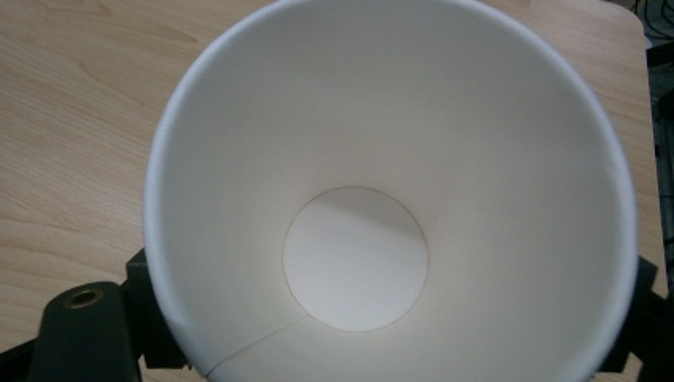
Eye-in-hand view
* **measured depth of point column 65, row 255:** 6.5 in
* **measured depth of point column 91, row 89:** 8.5 in
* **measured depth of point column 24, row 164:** 7.4 in
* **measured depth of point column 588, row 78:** 9.6 in
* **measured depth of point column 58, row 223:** 6.8 in
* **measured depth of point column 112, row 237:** 6.7 in
